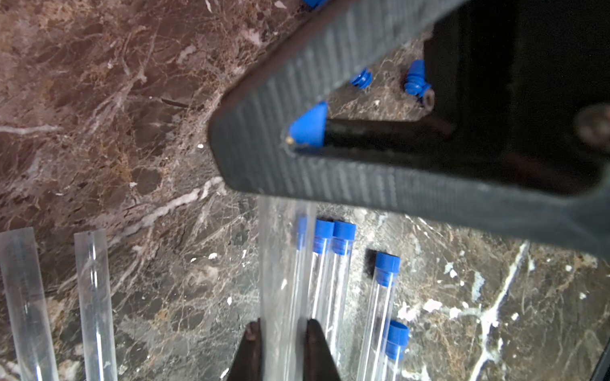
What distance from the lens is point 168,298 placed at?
0.528 ft

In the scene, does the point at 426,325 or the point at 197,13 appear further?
the point at 426,325

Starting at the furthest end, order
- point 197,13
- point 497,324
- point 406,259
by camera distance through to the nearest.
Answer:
point 497,324, point 406,259, point 197,13

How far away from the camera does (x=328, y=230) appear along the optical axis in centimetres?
17.7

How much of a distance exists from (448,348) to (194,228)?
20.4 cm

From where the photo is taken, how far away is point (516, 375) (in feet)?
0.771

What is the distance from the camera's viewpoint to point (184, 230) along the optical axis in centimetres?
16.4

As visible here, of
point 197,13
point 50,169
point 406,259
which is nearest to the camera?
point 50,169

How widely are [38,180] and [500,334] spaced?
33.6cm

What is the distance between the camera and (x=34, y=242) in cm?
14.0

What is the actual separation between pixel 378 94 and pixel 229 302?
171 mm

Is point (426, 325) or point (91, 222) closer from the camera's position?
point (91, 222)

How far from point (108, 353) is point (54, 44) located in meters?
0.175

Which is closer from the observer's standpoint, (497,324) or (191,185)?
(191,185)

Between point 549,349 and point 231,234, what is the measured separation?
271 millimetres

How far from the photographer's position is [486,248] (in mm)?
229

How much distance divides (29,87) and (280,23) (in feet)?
0.521

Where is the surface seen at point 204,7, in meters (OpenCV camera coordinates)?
(-0.067, -0.113, 0.169)

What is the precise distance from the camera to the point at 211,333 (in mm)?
168

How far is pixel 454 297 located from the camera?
8.67 inches

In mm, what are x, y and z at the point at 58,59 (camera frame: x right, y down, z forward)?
(-147, -73, 144)

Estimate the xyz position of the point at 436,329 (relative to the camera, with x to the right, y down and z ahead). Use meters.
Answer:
(0.096, 0.096, 0.215)

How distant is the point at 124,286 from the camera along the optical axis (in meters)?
0.153
